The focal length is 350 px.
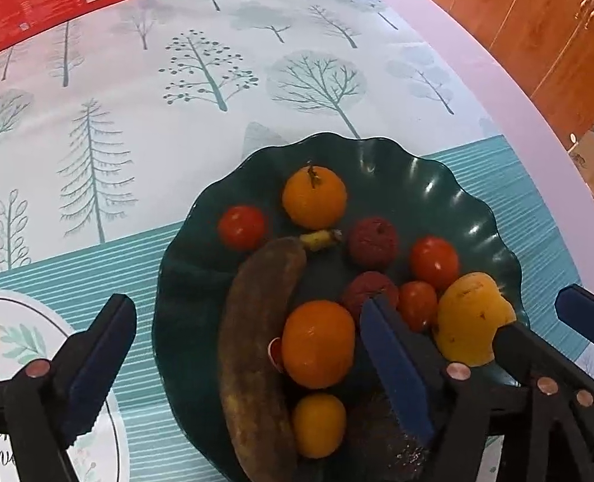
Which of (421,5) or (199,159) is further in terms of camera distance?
(421,5)

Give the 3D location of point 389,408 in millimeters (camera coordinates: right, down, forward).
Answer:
(45, 78, 144)

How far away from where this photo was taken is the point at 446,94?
312mm

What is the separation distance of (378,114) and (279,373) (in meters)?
0.228

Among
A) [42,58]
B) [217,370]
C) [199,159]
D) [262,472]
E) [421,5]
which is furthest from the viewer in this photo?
[421,5]

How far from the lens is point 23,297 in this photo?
0.179 meters

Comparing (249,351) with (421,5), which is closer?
(249,351)

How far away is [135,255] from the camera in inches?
8.10

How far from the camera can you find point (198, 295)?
7.32 inches

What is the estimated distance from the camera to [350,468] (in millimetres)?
160

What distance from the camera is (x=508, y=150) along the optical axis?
296 millimetres

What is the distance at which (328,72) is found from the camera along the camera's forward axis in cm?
29.4

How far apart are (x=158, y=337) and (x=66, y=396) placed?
0.344 feet

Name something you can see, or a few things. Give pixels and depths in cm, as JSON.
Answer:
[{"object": "large yellow fruit", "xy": [469, 316], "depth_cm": 17.1}, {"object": "scalloped dark green plate", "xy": [414, 199], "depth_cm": 23.6}, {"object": "browned banana", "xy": [257, 356], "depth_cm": 15.8}]

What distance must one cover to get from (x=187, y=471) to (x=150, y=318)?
99 mm

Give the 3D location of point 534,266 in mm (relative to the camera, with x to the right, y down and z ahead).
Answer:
(210, 27, 249)

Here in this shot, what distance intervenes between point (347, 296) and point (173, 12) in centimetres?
35.9

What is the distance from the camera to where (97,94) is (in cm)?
25.3
